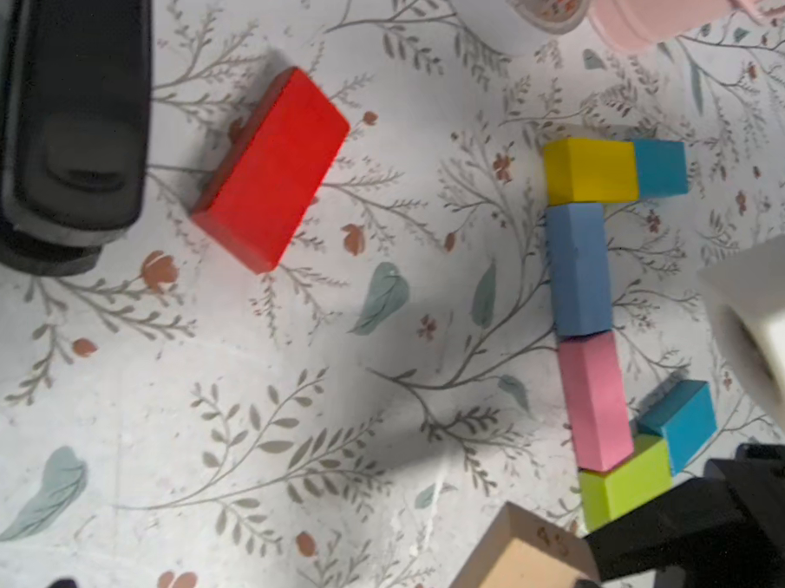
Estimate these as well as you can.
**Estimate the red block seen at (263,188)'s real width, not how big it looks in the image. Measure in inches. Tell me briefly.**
Somewhere near 1.2 inches.

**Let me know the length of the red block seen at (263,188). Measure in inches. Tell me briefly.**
Approximately 2.4 inches.

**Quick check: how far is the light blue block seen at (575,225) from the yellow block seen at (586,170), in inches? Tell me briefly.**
Close to 1.1 inches.

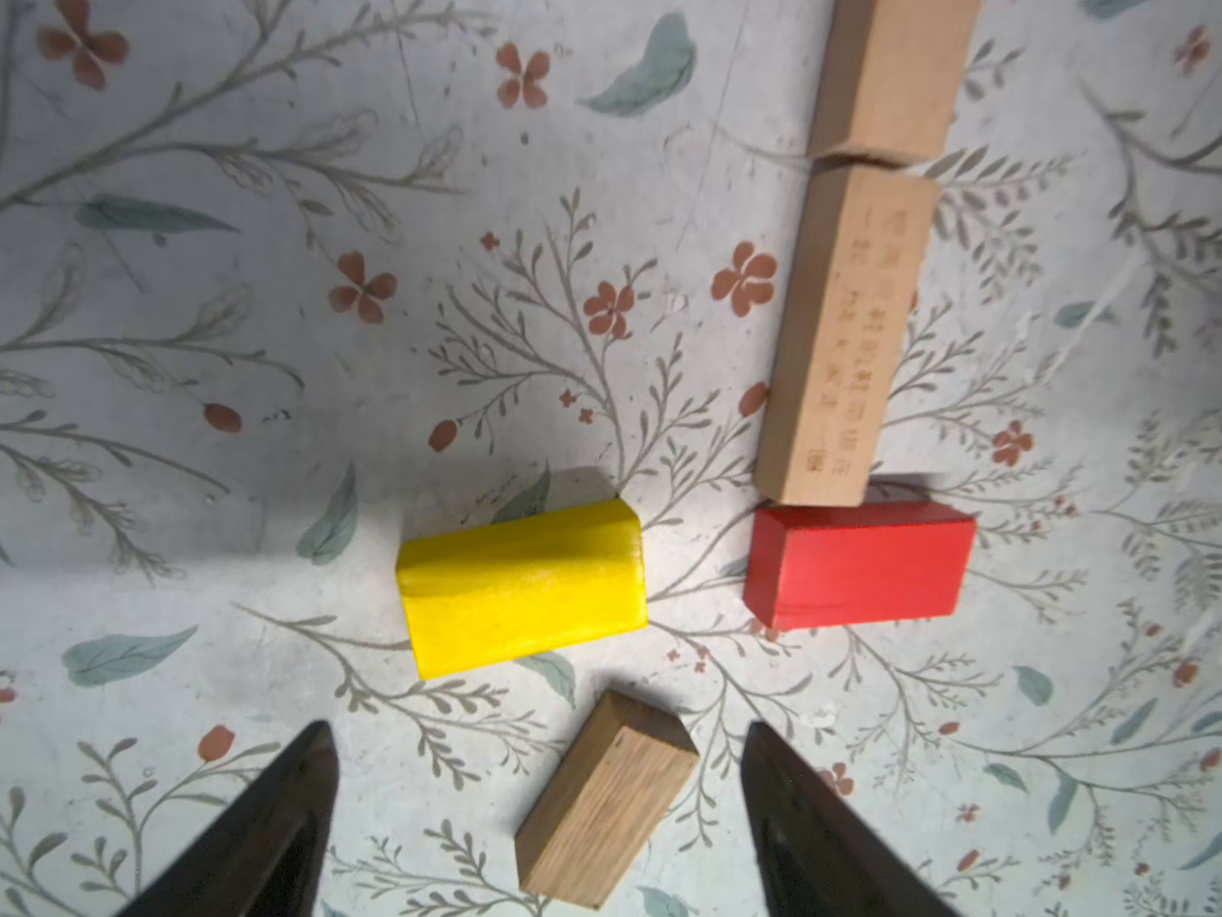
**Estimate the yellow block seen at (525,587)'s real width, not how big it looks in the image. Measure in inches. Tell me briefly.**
Somewhere near 1.2 inches.

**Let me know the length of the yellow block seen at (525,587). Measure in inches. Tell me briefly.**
Approximately 2.3 inches.

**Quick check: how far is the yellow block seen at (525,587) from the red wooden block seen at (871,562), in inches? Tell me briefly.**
Close to 3.8 inches.

